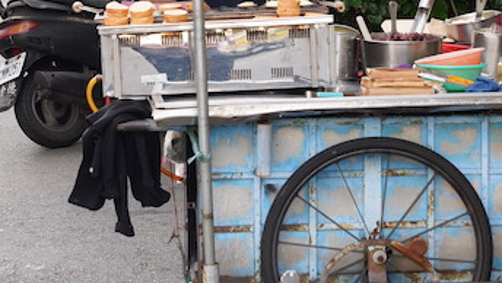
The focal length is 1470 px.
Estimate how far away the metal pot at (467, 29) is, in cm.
607.4
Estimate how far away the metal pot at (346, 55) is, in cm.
550.4
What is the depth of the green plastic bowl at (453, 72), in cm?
523.4
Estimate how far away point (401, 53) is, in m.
5.488
